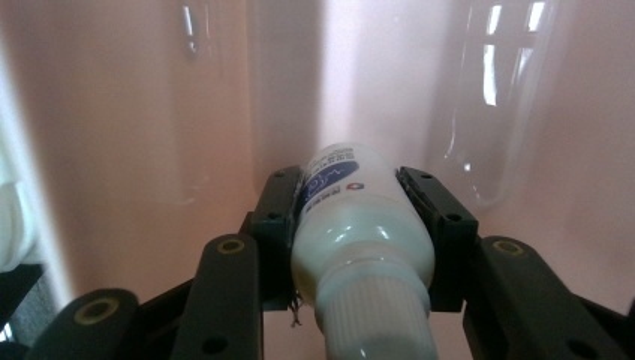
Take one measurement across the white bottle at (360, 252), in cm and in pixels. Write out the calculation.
Actual size ≈ 3.1 cm
Edge pixels: (292, 254), (431, 250)
Size in the image = √((431 − 292)² + (254 − 250)²) = 139 px
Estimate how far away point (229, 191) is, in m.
0.189
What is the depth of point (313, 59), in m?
0.159
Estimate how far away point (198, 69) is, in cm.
16.3
